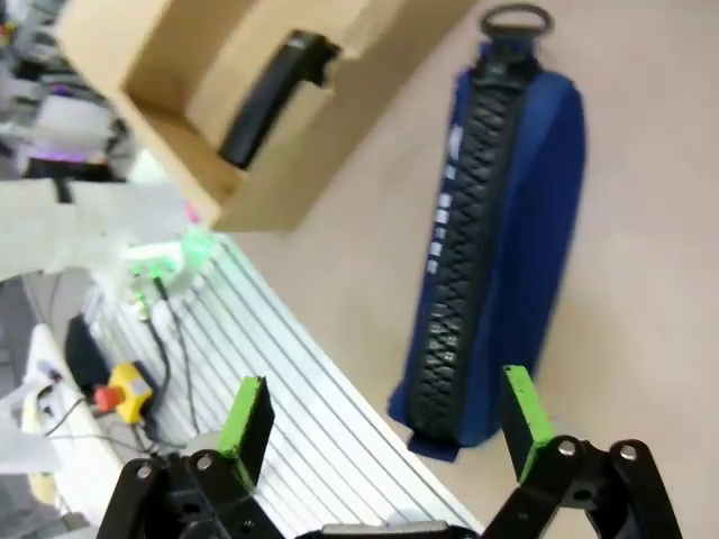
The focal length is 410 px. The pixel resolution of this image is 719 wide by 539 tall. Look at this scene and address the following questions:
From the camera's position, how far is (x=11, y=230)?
0.31 metres

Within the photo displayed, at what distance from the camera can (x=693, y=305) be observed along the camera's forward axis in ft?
0.63

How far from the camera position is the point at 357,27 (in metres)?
0.19

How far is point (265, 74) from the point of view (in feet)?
0.86

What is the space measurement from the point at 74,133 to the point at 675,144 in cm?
220.0

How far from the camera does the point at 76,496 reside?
2.106ft

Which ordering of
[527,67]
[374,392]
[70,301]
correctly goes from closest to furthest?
[527,67] < [374,392] < [70,301]

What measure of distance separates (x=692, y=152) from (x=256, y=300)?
472mm

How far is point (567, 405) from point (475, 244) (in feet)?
0.48

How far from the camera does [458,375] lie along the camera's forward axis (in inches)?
6.92

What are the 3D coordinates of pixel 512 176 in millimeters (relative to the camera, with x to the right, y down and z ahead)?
(63, -41, 158)

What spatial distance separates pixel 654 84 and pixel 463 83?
139 mm

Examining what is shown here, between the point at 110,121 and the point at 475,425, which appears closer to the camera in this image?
the point at 475,425

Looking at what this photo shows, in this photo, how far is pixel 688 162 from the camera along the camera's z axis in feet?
0.61

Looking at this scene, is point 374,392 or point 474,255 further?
point 374,392

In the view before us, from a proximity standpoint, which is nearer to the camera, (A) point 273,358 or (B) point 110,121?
(A) point 273,358

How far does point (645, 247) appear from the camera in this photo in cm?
20.5

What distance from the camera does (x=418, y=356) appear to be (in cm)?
18.4

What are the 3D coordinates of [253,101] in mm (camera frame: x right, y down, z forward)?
(-74, -123, 263)

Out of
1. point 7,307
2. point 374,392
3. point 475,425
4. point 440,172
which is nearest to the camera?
point 475,425

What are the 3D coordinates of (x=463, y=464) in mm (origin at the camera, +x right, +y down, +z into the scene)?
(74, 133, 267)

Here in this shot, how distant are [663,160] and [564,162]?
89 millimetres

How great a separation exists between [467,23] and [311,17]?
0.13 meters
